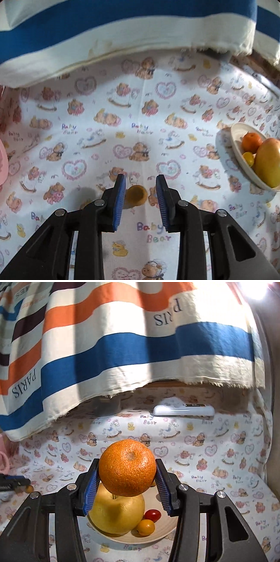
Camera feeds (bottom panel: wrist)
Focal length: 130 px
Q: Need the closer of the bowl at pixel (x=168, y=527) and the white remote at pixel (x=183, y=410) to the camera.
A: The bowl.
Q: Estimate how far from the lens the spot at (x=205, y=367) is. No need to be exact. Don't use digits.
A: Twenty centimetres.
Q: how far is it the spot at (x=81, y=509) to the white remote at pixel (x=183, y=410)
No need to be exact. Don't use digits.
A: Twenty-six centimetres.
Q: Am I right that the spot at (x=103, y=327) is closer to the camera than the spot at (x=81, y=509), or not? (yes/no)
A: No.
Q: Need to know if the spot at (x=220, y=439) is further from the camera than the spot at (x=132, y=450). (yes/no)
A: Yes.
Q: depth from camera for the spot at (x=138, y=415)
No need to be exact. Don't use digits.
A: Thirty centimetres.
